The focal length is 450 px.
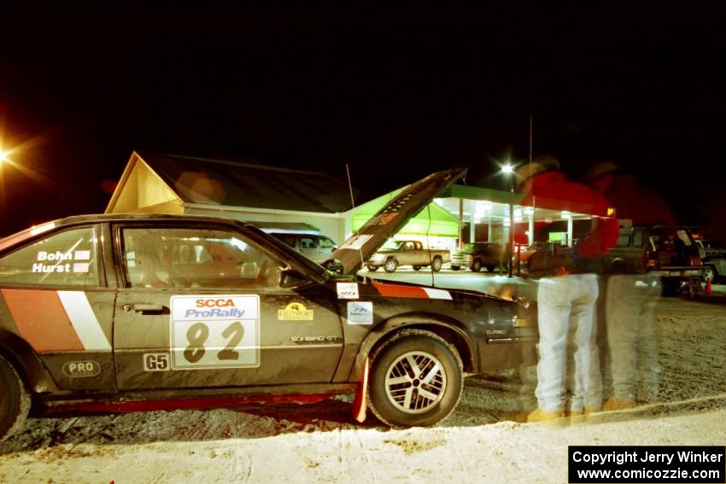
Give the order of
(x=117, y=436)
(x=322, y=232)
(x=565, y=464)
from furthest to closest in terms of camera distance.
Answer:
1. (x=322, y=232)
2. (x=117, y=436)
3. (x=565, y=464)

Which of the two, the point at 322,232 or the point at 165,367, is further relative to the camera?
the point at 322,232

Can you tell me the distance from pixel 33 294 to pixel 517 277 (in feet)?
56.8

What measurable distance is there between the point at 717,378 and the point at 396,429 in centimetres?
370

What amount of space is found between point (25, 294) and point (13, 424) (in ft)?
2.77

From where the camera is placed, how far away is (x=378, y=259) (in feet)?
64.2

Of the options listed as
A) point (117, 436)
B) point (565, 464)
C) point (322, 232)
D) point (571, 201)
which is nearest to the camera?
point (565, 464)

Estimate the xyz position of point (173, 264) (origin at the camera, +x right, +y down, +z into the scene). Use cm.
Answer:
(-142, 17, 334)

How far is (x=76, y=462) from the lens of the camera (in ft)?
8.98

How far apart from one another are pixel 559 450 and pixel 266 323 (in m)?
2.11

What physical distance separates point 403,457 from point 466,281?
13.7m

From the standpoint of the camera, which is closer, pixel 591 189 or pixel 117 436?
pixel 117 436

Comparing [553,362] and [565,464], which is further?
[553,362]

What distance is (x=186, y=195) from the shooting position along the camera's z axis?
17.7m

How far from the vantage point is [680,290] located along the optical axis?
12453mm

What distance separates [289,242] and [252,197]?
458 centimetres

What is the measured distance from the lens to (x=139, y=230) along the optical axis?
3293 millimetres

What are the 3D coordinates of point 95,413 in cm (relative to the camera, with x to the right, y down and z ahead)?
(-213, 137, 355)

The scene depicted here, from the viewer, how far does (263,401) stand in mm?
3246

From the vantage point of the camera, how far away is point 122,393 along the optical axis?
3053 mm

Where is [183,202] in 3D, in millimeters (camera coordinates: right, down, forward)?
(-6858, -1499, 17000)

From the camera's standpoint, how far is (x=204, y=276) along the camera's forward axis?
134 inches

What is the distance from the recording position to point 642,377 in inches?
183
